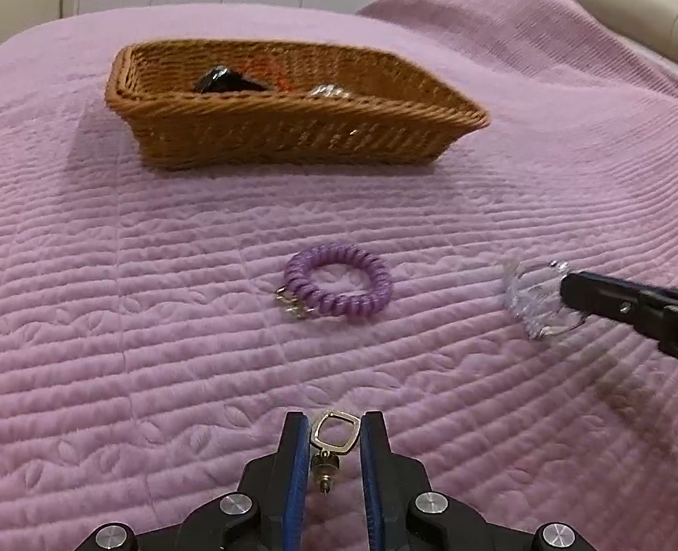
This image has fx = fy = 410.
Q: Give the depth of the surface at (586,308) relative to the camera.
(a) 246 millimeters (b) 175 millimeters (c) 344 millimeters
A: (b)
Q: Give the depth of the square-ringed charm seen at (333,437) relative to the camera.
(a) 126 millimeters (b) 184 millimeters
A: (a)
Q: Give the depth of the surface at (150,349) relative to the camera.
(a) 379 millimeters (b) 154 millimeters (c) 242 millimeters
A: (b)
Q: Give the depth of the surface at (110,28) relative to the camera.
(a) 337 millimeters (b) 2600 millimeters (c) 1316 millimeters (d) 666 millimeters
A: (d)
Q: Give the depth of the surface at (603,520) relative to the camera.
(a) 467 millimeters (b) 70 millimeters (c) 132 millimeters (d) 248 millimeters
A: (c)
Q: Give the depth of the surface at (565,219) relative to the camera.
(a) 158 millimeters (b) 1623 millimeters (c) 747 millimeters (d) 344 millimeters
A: (d)
